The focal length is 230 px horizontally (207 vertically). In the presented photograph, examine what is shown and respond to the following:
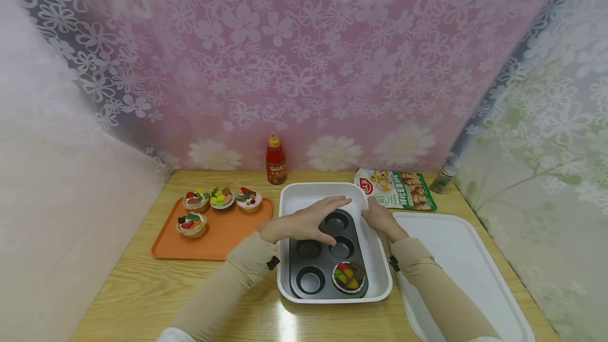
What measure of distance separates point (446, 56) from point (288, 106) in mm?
384

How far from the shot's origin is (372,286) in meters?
0.533

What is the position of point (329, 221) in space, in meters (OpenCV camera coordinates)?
(0.091, 0.159, 0.654)

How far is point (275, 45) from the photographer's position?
1.597 feet

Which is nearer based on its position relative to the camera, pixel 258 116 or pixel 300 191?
pixel 258 116

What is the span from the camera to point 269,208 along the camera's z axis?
2.320 feet

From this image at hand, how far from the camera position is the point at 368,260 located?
0.571 metres

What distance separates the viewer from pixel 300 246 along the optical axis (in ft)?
1.961

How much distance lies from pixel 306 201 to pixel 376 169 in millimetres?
308

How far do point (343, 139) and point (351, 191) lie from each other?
0.180 meters

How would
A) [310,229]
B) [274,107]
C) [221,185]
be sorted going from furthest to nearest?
[221,185] → [274,107] → [310,229]

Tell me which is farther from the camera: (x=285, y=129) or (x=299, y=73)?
(x=285, y=129)

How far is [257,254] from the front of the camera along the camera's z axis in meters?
0.407

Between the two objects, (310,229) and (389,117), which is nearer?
(310,229)

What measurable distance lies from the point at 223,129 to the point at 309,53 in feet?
1.088

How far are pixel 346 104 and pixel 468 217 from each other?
1.741 ft

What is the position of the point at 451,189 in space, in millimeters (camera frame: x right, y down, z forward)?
(523, 70, 779)

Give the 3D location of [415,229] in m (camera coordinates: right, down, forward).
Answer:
(0.346, 0.192, 0.671)

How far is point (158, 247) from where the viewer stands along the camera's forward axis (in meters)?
0.613

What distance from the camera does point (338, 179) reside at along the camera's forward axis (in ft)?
2.611

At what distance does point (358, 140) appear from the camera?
2.323 feet

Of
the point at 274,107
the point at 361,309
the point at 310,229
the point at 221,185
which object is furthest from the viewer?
the point at 221,185

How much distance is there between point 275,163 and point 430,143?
0.502 m
